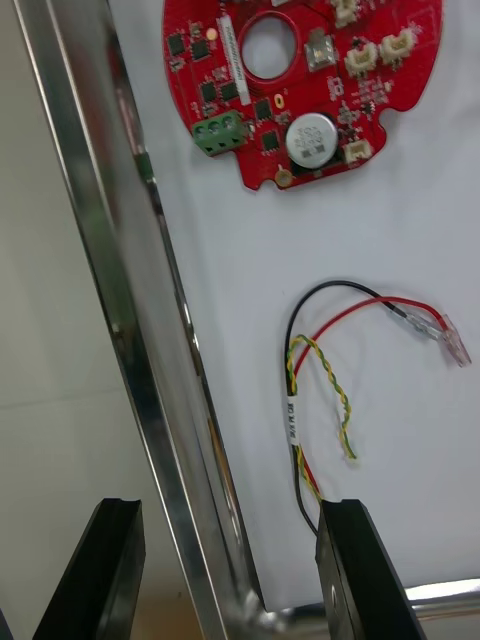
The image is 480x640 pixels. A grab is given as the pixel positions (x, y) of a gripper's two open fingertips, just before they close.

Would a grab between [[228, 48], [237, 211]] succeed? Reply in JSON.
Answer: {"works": true}

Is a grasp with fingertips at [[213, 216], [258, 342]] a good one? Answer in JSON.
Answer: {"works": false, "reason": "misses"}

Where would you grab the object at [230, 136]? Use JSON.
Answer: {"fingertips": [[210, 88], [236, 180]]}

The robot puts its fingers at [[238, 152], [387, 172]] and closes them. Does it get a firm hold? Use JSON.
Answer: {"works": true}

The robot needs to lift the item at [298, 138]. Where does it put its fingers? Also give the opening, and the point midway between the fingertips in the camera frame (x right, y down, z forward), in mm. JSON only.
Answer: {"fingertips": [[263, 173], [369, 116]], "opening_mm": 39, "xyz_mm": [28, -60, 134]}

